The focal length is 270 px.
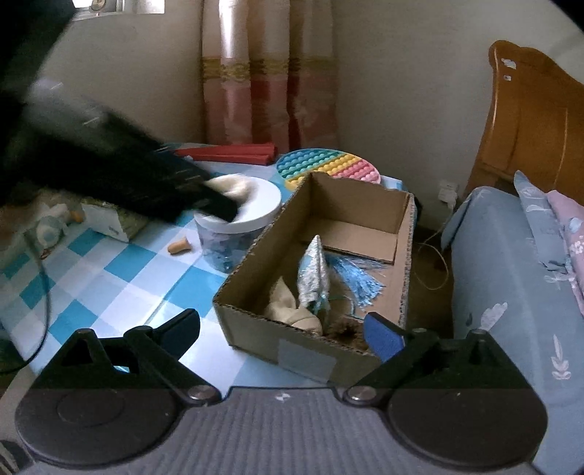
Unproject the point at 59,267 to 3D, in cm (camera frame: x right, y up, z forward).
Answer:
(-31.2, -2.3, 28.0)

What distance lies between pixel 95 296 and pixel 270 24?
663mm

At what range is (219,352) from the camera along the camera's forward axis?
0.22 meters

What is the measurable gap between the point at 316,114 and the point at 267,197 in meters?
0.74

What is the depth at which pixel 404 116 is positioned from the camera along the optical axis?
92.4 cm

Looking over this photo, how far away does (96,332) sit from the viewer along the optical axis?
21.8cm

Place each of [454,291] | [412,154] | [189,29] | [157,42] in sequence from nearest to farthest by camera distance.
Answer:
1. [157,42]
2. [189,29]
3. [454,291]
4. [412,154]

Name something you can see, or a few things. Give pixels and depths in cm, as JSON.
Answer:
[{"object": "blue-and-white checked tabletop", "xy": [109, 277], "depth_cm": 27.5}, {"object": "open brown cardboard box", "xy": [356, 239], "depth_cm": 32.7}]

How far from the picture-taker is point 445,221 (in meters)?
1.11

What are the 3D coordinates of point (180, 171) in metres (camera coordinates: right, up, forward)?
(-0.040, 0.030, 0.095)

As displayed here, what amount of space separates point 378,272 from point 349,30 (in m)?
1.02

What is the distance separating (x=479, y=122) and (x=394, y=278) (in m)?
0.99

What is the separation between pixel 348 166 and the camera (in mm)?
483

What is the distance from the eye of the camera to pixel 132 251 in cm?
31.1

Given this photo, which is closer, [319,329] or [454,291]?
[319,329]

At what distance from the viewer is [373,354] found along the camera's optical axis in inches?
5.84

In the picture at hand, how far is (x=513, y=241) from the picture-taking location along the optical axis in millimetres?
538

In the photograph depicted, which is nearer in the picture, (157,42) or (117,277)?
(117,277)
